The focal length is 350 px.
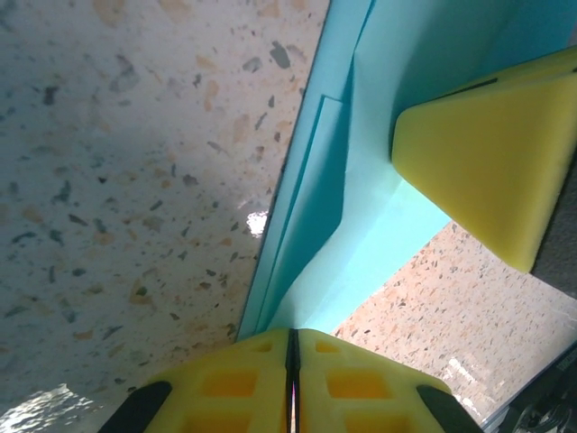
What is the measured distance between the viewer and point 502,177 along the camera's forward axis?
6.3 centimetres

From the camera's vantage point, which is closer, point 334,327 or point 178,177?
point 178,177

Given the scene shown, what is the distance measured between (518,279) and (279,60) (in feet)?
0.608

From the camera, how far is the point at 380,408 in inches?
2.20

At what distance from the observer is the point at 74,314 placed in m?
0.062

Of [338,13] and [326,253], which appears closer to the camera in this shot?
[338,13]

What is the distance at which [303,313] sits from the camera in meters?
0.096

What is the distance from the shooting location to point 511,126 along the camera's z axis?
61 millimetres

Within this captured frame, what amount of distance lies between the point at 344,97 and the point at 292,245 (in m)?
0.035

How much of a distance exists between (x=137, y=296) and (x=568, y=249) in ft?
0.257

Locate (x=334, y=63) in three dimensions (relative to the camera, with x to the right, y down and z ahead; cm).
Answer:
(0.9, -3.1, 7.0)

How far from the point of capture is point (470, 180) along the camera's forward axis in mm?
69

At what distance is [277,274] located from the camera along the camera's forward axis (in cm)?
8.5

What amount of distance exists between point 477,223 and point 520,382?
309 millimetres

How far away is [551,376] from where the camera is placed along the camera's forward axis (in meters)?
0.332

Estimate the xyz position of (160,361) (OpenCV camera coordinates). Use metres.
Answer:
(-0.028, 0.032, 0.076)

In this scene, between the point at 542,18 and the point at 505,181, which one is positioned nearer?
the point at 505,181

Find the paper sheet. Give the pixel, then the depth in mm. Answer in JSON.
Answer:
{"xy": [361, 225], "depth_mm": 94}
